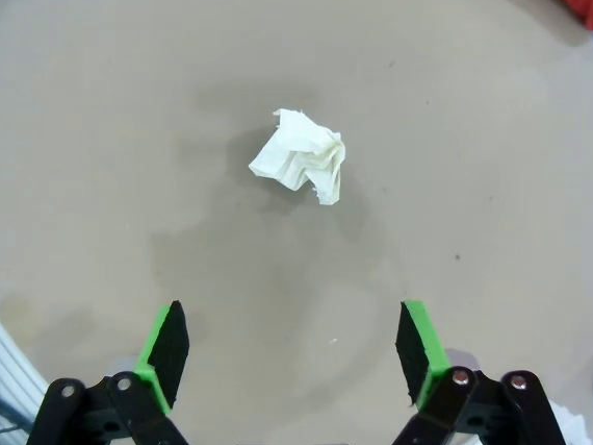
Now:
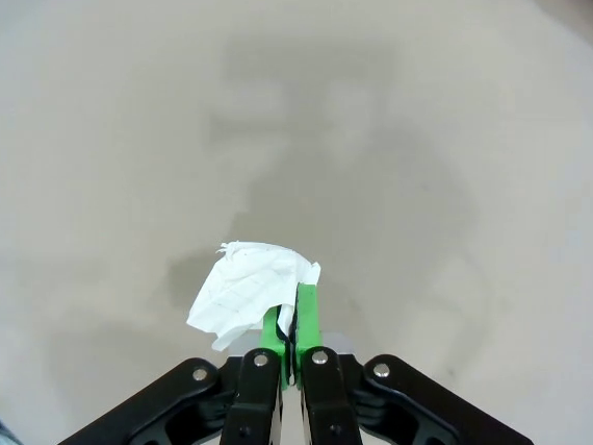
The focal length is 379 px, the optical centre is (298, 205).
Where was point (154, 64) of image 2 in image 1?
[244, 7]
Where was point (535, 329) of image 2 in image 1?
[512, 223]
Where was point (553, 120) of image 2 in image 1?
[509, 66]
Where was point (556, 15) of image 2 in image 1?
out of view
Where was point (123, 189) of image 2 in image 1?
[211, 94]
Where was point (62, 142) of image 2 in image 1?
[160, 58]
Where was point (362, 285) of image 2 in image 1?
[387, 171]
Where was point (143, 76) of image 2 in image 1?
[234, 15]
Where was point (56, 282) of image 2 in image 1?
[132, 178]
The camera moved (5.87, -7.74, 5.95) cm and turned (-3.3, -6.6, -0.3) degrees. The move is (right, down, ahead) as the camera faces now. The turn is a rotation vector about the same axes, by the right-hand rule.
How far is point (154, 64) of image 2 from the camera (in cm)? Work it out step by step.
Same point in image 1: (244, 7)
Lens distortion: too large to triangulate
Depth ≈ 16.2 cm
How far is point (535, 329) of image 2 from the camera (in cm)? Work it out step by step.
Same point in image 1: (512, 223)
Lens distortion: too large to triangulate
Depth ≈ 19.5 cm
